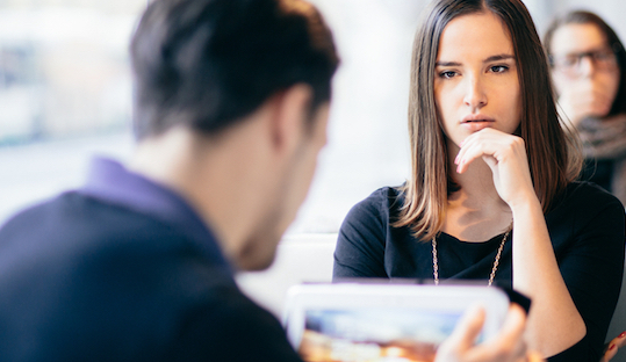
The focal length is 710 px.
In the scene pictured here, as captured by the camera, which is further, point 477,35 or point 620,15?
point 620,15

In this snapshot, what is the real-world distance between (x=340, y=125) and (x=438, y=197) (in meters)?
3.25

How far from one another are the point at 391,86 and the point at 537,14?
1092 millimetres

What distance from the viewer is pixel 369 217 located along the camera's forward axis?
1.40 metres

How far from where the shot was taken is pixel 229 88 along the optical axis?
1.80ft

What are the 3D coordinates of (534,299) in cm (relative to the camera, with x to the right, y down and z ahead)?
(36, 19, 115)

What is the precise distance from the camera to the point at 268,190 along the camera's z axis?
0.59 metres

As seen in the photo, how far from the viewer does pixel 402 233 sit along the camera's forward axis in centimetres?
137

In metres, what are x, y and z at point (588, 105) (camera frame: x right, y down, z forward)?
(0.96, -0.26, 2.51)

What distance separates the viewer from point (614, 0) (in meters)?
4.05

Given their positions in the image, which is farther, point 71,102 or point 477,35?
point 71,102

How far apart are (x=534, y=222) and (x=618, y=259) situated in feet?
0.64

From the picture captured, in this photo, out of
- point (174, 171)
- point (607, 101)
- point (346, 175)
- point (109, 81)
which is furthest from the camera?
point (346, 175)

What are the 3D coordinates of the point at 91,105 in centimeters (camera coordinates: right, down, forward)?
(-120, -41, 384)

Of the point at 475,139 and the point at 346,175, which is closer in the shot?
the point at 475,139

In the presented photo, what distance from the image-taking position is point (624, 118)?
248cm

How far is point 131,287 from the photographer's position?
459 mm

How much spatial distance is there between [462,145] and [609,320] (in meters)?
0.39

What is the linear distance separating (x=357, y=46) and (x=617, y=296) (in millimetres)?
3736

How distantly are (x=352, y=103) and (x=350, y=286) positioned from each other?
4360 mm

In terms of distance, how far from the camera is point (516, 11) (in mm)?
1333

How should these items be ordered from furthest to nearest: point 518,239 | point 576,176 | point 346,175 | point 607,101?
point 346,175
point 607,101
point 576,176
point 518,239

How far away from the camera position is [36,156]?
4.26 metres
